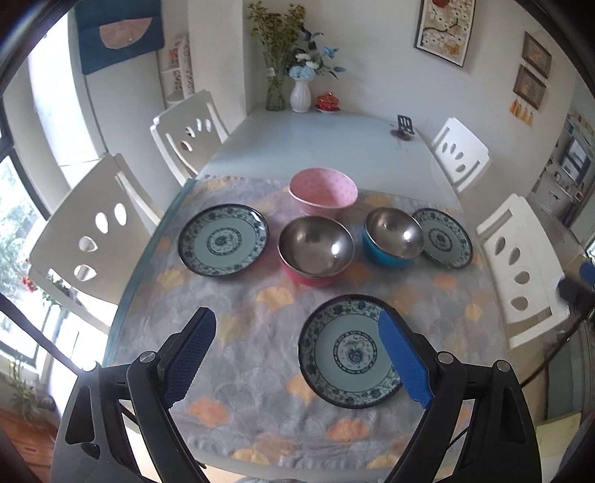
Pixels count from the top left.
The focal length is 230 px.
Query: distance from the worktop located at (316, 141) to the grey cloth located at (260, 371) in centimetres? Return JSON.
Result: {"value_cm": 68.4}
Query: distance from the red bowl located at (316, 250) to the pink dotted bowl located at (322, 195) in centimetres? Return JSON.
Result: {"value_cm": 16.9}
Query: distance from point (220, 349) to the blue bowl located at (393, 236) in centimetres? Return JSON.
Result: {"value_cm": 35.4}
Query: distance from point (262, 107) to point (459, 349) in centimetres? Return JSON.
Result: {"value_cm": 112.5}
Query: distance from point (286, 395) to point (338, 426) in centimetres? Return JSON.
Result: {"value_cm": 8.6}
